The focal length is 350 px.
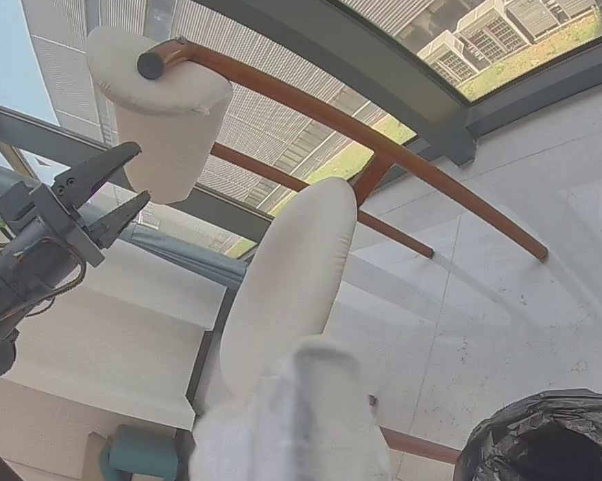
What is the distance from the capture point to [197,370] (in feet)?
9.760

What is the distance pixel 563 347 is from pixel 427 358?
1.104 feet

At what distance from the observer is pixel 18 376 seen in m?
2.157

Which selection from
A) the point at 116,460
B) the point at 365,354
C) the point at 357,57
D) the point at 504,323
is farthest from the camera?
the point at 116,460

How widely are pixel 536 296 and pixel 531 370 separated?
0.471ft

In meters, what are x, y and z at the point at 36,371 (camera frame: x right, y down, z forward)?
(-2.054, 0.867, 2.268)

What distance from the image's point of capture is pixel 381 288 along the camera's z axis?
1.072 m

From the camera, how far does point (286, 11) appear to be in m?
0.800

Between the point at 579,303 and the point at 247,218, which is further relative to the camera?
the point at 247,218

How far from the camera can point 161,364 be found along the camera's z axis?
2.872 meters

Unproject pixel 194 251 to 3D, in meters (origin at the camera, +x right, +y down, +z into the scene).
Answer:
(-0.854, 0.072, 2.847)

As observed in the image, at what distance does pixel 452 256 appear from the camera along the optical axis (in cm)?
84.4

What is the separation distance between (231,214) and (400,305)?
150.1 cm

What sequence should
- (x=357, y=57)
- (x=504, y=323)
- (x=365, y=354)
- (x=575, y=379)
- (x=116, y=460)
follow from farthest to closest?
(x=116, y=460)
(x=365, y=354)
(x=357, y=57)
(x=504, y=323)
(x=575, y=379)

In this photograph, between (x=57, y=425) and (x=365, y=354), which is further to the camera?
(x=57, y=425)

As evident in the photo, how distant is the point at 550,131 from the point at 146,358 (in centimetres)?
311.2

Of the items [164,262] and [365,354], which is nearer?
[365,354]

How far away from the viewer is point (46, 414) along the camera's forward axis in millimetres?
2361

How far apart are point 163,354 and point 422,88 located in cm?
285.5

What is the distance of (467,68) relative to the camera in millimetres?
916

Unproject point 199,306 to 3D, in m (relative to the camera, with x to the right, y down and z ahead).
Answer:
(-0.892, 0.547, 3.023)

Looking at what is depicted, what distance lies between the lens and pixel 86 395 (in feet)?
7.802

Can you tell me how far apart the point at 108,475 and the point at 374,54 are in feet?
10.009
